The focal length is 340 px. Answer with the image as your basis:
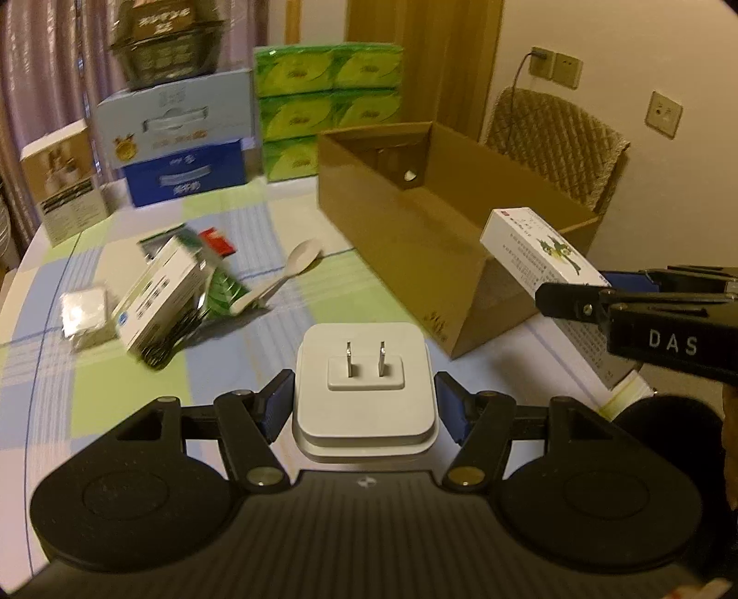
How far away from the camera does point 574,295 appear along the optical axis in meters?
0.142

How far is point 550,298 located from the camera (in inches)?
6.15

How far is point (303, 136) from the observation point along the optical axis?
1.842ft

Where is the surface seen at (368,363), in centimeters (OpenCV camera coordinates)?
(0.1, 2.7, 13.6)

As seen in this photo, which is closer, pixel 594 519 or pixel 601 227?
pixel 594 519

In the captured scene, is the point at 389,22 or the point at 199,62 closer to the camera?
the point at 199,62

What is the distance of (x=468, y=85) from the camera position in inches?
34.48

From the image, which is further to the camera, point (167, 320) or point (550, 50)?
point (550, 50)

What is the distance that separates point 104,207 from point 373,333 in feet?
2.022

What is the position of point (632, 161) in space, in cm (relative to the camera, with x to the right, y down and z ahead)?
(64.3, -32.2, 60.2)

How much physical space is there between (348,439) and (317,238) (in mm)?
388

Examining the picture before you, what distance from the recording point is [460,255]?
27.4cm

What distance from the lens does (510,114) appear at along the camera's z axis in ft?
2.701

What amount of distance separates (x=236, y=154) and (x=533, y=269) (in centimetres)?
54.7

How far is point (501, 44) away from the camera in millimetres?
793

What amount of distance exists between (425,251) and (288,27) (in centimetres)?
104.2

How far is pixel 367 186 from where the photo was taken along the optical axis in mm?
371

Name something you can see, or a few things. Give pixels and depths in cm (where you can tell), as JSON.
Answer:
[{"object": "small red packet", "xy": [217, 242]}, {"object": "white medicine box", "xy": [157, 295], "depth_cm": 30.8}, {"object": "white plastic spoon", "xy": [282, 277], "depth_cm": 40.9}, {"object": "white plug adapter", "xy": [365, 383], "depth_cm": 13.0}, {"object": "checked worktop", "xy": [240, 203], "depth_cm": 54.3}, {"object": "green packet", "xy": [226, 290], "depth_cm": 35.6}]
